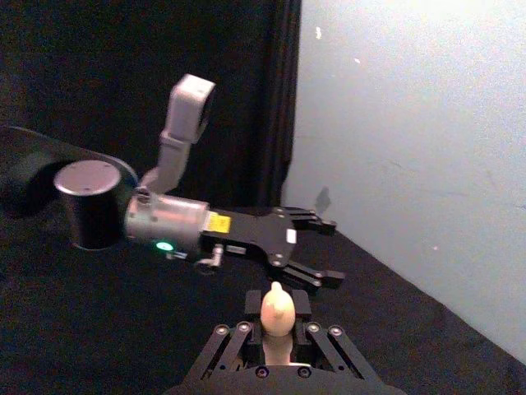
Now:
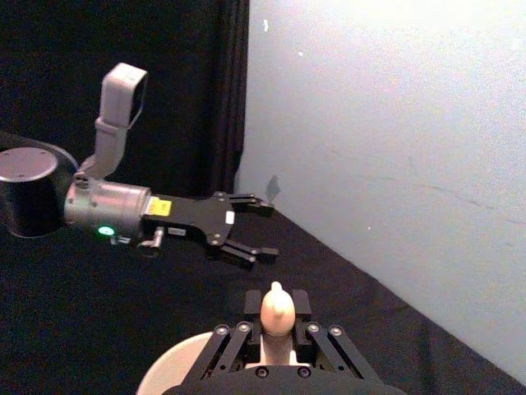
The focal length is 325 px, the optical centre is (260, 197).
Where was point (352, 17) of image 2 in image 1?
[417, 20]
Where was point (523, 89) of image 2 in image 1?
out of view
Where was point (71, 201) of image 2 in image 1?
[132, 215]
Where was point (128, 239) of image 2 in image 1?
[184, 255]
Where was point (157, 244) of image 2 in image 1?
[217, 263]
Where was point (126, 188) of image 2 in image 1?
[186, 203]
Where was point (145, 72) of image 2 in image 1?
[212, 84]
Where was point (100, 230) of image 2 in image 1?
[158, 245]
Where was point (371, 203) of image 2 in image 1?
[437, 220]
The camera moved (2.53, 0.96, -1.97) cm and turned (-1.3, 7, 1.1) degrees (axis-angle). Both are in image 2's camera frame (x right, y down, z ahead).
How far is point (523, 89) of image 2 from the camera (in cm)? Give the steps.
Same point in image 1: out of view, so can't triangulate
Depth by eye ≈ 35.1 cm
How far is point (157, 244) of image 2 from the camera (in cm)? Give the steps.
Same point in image 1: (217, 263)
Lens distortion: small
Without the rotation = (217, 263) rotated by (1.3, -7, -1.1) degrees = (177, 258)
Disparity in x = 177 - 157 = 20 px
Pixels from centre = 177 - 260 = -83 px
Depth = (focal length × move right - pixels from centre × move ahead) / disparity = (325 × 2.53 - (-83) × (-1.97)) / 20 = (822.25 - 163.51) / 20 = 658.74 / 20 = 32.9 cm
